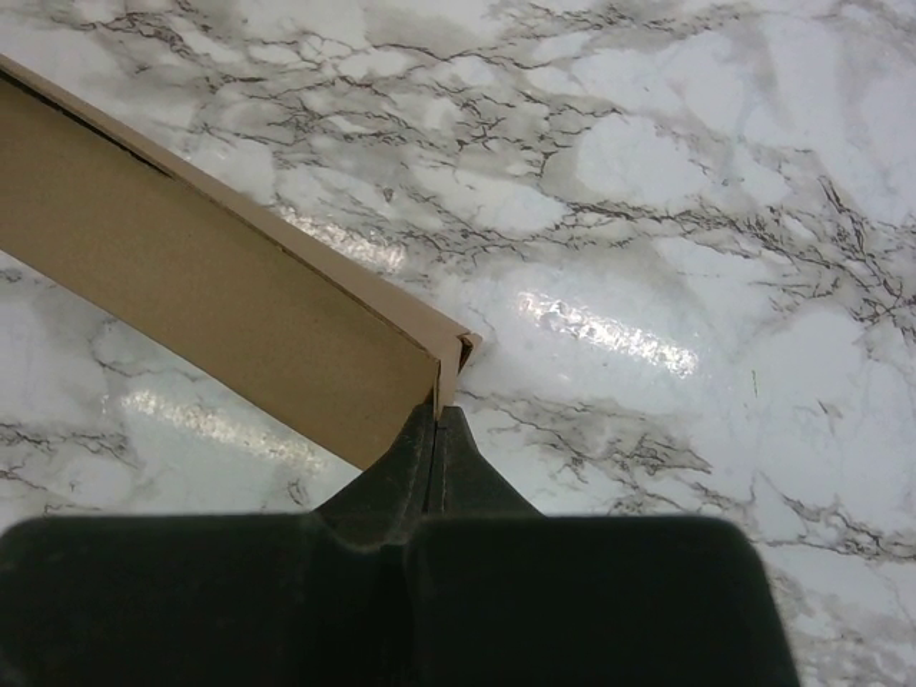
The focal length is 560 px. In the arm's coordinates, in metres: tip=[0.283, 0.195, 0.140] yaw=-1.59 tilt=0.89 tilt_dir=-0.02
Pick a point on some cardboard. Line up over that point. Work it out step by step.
Cardboard: at (301, 329)
Where the gripper would land: (449, 392)
Gap right in the picture: about -0.042 m
Gap up in the picture: about 0.026 m
Picture right, in the arm's axes = (cos(yaw), sin(yaw)) = (cos(-1.59), sin(-1.59)) = (-0.019, -1.000)
Picture up, in the arm's axes = (-sin(yaw), cos(yaw)) = (1.000, -0.019)
Move = gap right * picture right + gap up * picture up = -0.042 * (-0.019, -1.000) + 0.026 * (1.000, -0.019) = (0.027, 0.042) m
Target = tip + move = (0.283, 0.195) + (0.027, 0.042) = (0.310, 0.237) m
Length of the move = sqrt(0.027^2 + 0.042^2) = 0.050 m
Already lined up (within 0.02 m)? 0.050 >= 0.02, so no
